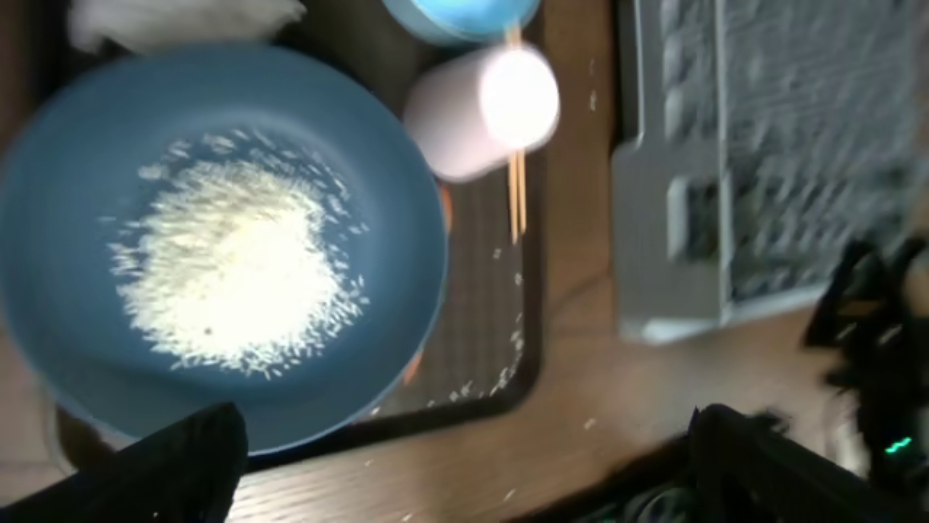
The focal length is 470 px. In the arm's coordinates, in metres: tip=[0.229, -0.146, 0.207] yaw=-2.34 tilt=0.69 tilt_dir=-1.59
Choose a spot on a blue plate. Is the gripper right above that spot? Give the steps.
Blue plate: pixel (73, 173)
Going straight down, the gripper lands at: (280, 317)
Gap right in the picture ≈ -0.094 m
Gap up in the picture ≈ 0.074 m
Picture right, in the arm's axes = (cos(yaw), sin(yaw)) = (cos(-2.34), sin(-2.34)) = (-0.696, -0.718)
Picture up, in the arm's axes = (-sin(yaw), cos(yaw)) = (0.718, -0.696)
Move = gap right · picture right + gap up · picture up = -0.094 · (-0.696, -0.718) + 0.074 · (0.718, -0.696) = (0.119, 0.016) m
Target = tip + move = (0.229, -0.146) + (0.119, 0.016) = (0.348, -0.130) m
Distance to move = √(0.119² + 0.016²) = 0.120 m
Lined up (within 0.02 m)? 0.120 ≥ 0.02, so no
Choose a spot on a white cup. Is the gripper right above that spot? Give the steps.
White cup: pixel (486, 106)
Going straight down, the gripper lands at: (280, 317)
Gap right in the picture ≈ 0.092 m
Gap up in the picture ≈ 0.117 m
Picture right, in the arm's axes = (cos(yaw), sin(yaw)) = (cos(-2.34), sin(-2.34)) = (-0.696, -0.718)
Picture up, in the arm's axes = (-sin(yaw), cos(yaw)) = (0.718, -0.696)
Move = gap right · picture right + gap up · picture up = 0.092 · (-0.696, -0.718) + 0.117 · (0.718, -0.696) = (0.020, -0.147) m
Target = tip + move = (0.229, -0.146) + (0.020, -0.147) = (0.249, -0.293) m
Distance to move = √(0.020² + (-0.147)²) = 0.148 m
Lined up (within 0.02 m)? 0.148 ≥ 0.02, so no
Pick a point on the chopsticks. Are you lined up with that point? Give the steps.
Chopsticks: pixel (517, 204)
Going straight down, the gripper lands at: (280, 317)
Gap right in the picture ≈ 0.170 m
Gap up in the picture ≈ 0.077 m
Picture right, in the arm's axes = (cos(yaw), sin(yaw)) = (cos(-2.34), sin(-2.34)) = (-0.696, -0.718)
Picture up, in the arm's axes = (-sin(yaw), cos(yaw)) = (0.718, -0.696)
Move = gap right · picture right + gap up · picture up = 0.170 · (-0.696, -0.718) + 0.077 · (0.718, -0.696) = (-0.063, -0.176) m
Target = tip + move = (0.229, -0.146) + (-0.063, -0.176) = (0.166, -0.322) m
Distance to move = √((-0.063)² + (-0.176)²) = 0.187 m
Lined up (within 0.02 m)? 0.187 ≥ 0.02, so no
